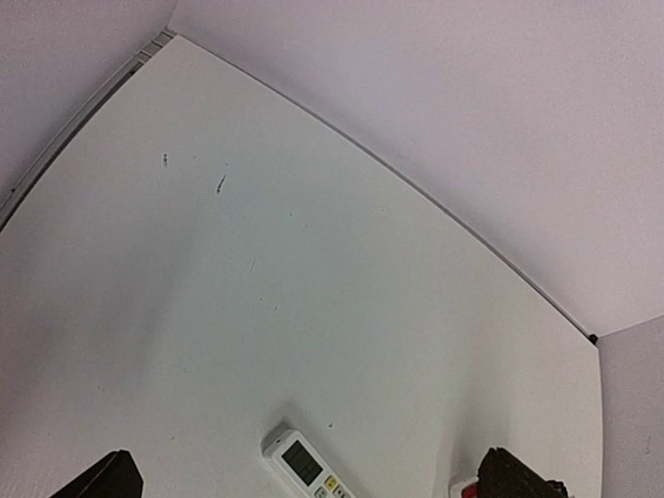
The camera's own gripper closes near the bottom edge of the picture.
TCP lateral offset to the white rectangular plastic remote control at pixel [290, 455] (cm; count right as positive): -1.4
axial distance tip to the white rectangular plastic remote control at pixel [290, 455] (cm): 15.7
